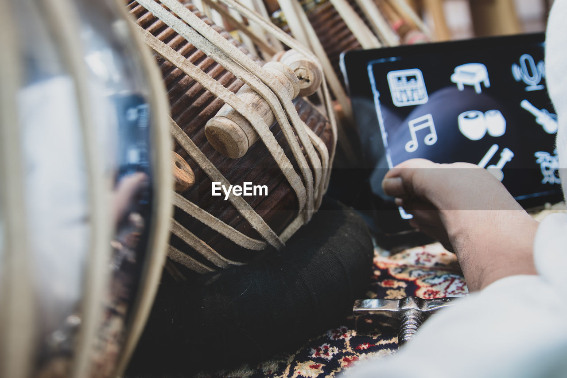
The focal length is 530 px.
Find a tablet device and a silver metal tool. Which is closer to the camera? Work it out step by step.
Tablet device: at (456, 113), depth ≈ 53.5 cm
Silver metal tool: at (400, 313), depth ≈ 39.3 cm
Compare the depths: 39.3 < 53.5
Answer: silver metal tool
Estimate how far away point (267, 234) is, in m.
0.417
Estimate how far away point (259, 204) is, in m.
0.409
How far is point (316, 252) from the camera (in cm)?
42.0
